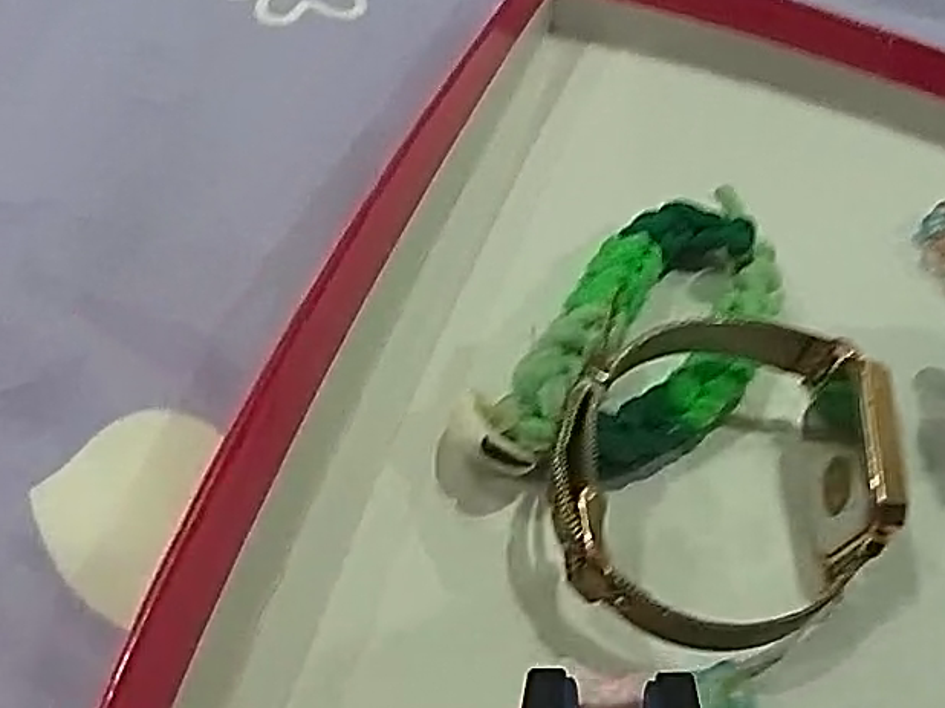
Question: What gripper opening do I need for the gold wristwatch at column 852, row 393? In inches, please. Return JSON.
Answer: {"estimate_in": 2.3}

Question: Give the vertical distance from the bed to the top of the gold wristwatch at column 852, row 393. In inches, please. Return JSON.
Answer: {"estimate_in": 1.1}

